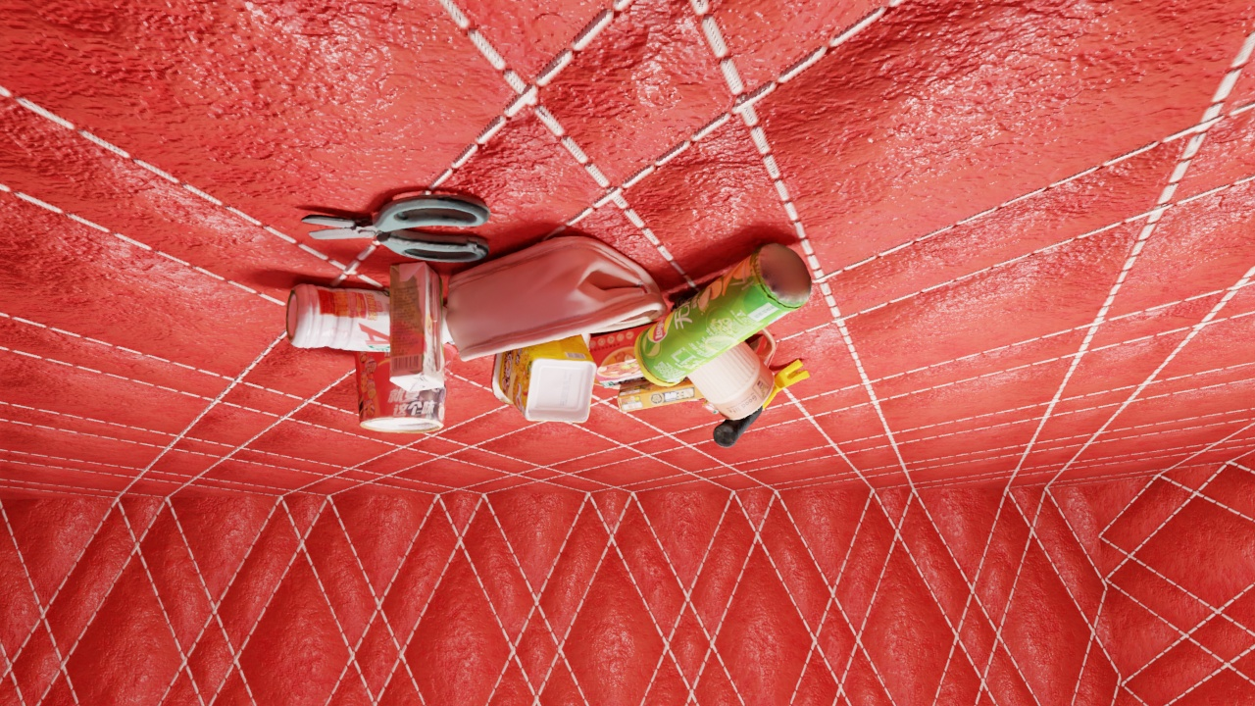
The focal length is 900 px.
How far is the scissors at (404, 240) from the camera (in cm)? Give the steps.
Opposite edges: (301, 219), (488, 218)
True size parallel to the image plane ≈ 16.9 cm
Apparent size = sqrt((488 - 301)^2 + (219 - 218)^2) = 187 px
Distance = focal length * true size / apparent size = 900 * 16.9 / 187 = 81.3 cm
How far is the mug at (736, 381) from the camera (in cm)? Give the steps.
Opposite edges: (708, 403), (765, 362)
True size parallel to the image plane ≈ 8.6 cm
Apparent size = sqrt((765 - 708)^2 + (403 - 362)^2) = 70 px
Distance = focal length * true size / apparent size = 900 * 8.6 / 70 = 110.6 cm
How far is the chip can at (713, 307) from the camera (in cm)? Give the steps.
Opposite edges: (639, 366), (804, 263)
True size parallel to the image plane ≈ 20.2 cm
Apparent size = sqrt((804 - 639)^2 + (366 - 263)^2) = 195 px
Distance = focal length * true size / apparent size = 900 * 20.2 / 195 = 93.2 cm
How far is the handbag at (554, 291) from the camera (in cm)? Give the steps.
Opposite edges: (444, 320), (652, 277)
True size parallel to the image plane ≈ 22.5 cm
Apparent size = sqrt((652 - 444)^2 + (320 - 277)^2) = 212 px
Distance = focal length * true size / apparent size = 900 * 22.5 / 212 = 95.5 cm
